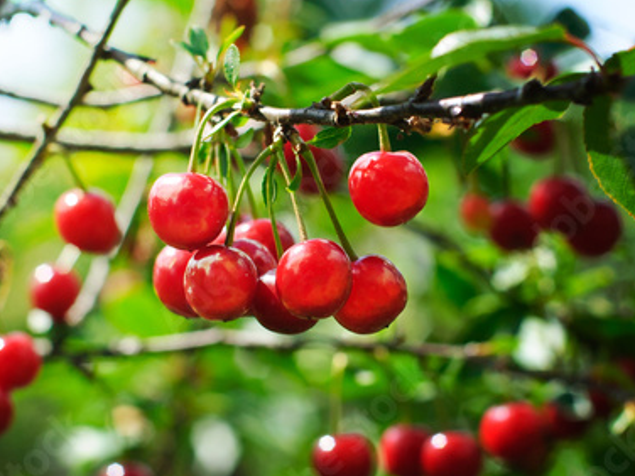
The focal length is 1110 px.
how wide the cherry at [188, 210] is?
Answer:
1.8 cm
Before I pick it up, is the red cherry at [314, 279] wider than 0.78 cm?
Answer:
Yes
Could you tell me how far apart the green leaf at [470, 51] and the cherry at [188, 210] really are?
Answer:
7.8 cm
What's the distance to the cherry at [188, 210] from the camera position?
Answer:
27.1 cm
